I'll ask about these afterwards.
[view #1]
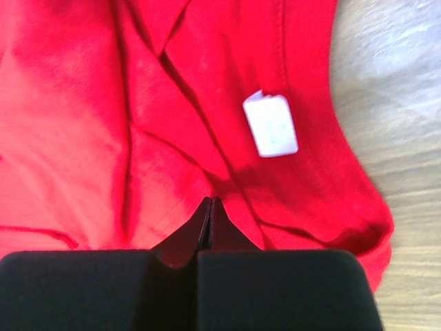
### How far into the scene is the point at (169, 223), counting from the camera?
~18.3 centimeters

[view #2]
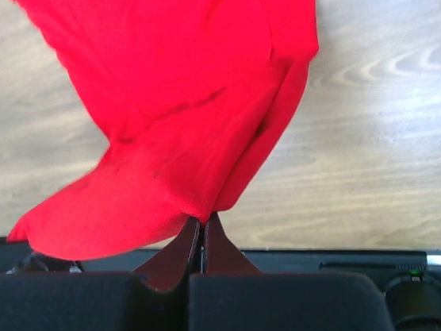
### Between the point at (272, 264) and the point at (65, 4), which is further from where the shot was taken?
the point at (272, 264)

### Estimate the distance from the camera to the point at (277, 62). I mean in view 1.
~10.7 centimeters

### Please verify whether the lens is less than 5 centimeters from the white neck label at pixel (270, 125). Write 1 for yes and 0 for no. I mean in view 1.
0

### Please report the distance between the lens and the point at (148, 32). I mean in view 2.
~31.9 centimeters

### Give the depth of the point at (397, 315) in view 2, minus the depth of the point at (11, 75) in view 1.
16.9 centimeters

